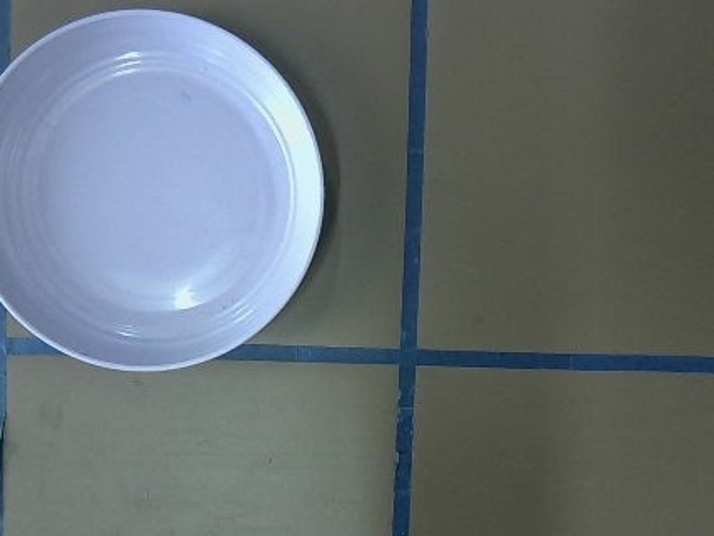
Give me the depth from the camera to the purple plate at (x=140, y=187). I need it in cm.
~46 centimetres.
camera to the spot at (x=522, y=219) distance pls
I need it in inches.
~18 inches.
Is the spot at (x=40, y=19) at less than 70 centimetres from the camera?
Yep.
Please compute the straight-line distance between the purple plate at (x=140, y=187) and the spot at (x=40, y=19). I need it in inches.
~4 inches.
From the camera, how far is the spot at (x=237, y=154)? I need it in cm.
~46 centimetres.
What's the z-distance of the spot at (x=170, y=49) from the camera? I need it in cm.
~45 centimetres.
